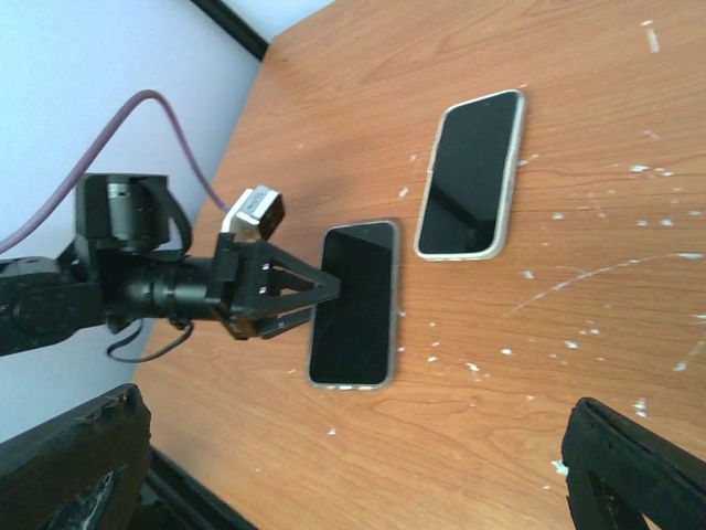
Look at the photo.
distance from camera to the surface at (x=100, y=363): 0.681 m.
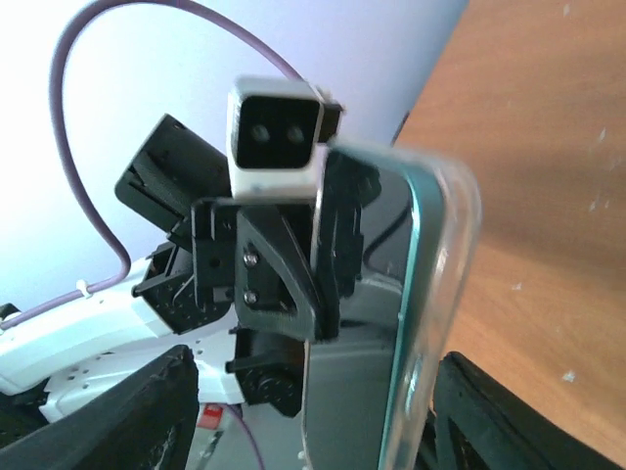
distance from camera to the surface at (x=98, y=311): 0.322 m.
